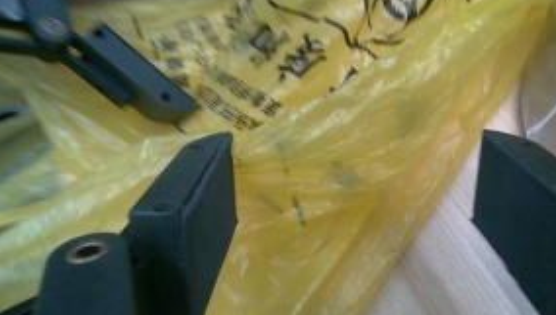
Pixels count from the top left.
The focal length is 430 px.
Find the bag. Give the pixel, then the depth in cm.
Answer:
(345, 147), 12.1 centimeters
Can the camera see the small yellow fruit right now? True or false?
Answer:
false
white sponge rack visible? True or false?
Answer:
false
